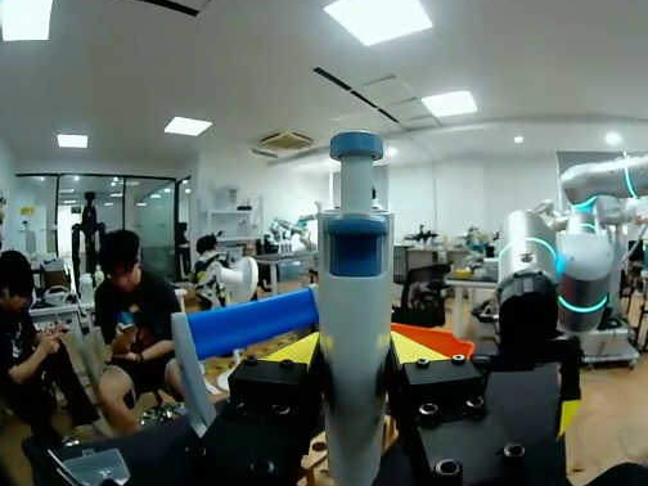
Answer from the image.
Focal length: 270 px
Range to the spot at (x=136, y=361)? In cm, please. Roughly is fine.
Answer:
around 104cm
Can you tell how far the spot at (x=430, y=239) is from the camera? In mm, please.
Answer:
around 4565mm
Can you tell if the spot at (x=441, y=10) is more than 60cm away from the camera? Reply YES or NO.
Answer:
YES
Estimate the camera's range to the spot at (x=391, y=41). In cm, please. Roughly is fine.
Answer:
around 173cm
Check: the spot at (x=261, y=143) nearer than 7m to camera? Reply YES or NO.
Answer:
YES
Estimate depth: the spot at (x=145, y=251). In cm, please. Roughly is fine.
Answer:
around 488cm
